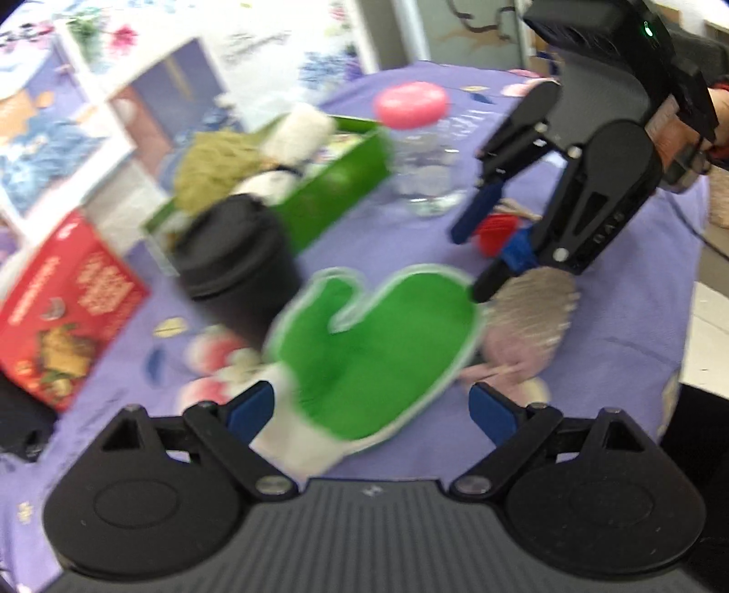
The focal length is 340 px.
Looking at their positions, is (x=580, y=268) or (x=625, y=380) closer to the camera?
(x=580, y=268)

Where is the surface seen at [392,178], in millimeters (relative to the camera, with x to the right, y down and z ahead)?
(21, -151, 394)

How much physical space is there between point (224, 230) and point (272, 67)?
461 millimetres

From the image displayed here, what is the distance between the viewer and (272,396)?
12.8cm

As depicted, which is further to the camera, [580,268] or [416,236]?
[416,236]

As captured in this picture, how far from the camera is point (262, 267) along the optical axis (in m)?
0.192

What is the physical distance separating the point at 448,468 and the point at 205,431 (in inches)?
6.07

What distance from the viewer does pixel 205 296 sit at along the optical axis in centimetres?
18.6

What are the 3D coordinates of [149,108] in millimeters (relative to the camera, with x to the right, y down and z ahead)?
(-330, -284, 351)

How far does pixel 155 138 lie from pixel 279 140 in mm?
236

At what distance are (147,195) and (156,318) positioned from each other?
0.739 feet

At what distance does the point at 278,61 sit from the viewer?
0.464 m

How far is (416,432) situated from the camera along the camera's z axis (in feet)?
0.671

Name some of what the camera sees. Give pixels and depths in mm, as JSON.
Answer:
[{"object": "green mitten", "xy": [374, 347], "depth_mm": 241}]

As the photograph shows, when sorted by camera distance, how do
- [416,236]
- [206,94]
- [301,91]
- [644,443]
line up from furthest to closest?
[301,91]
[206,94]
[416,236]
[644,443]

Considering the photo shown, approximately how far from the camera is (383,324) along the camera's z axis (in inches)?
10.02

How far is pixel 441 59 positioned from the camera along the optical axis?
29.32 inches

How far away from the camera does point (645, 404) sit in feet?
0.536
